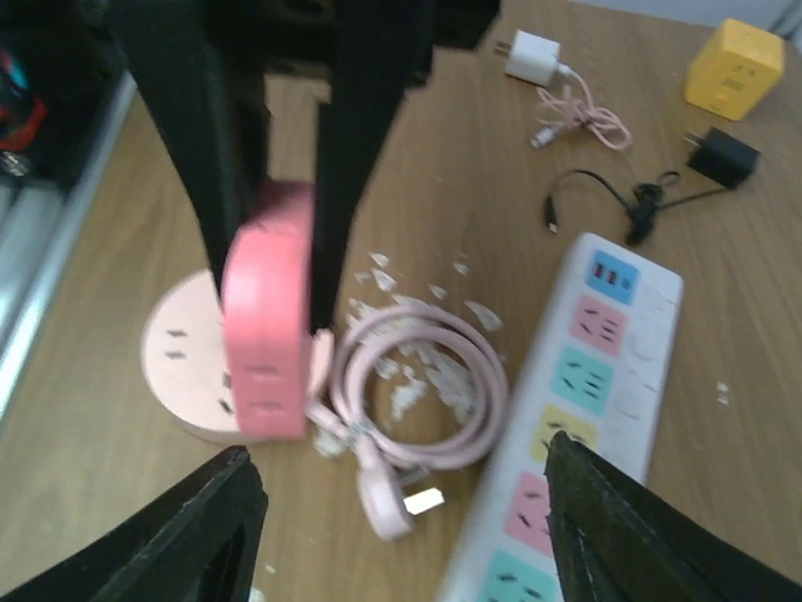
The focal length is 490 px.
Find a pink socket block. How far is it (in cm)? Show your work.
Position in the image: (528, 526)
Endpoints: (525, 473), (529, 545)
Apparent size = √((529 − 525)² + (545 − 473)²) = 72 px
Real size ≈ 3.5 cm
Depth = focal length × real size ÷ apparent size = 490 × 3.5 ÷ 72 = 23.8 cm
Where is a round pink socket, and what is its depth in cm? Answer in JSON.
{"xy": [184, 369], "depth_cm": 25.7}
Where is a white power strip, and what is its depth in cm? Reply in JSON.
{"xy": [592, 381], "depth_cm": 29.2}
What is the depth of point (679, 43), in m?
0.550
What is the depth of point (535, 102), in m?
0.457
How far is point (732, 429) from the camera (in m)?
0.327
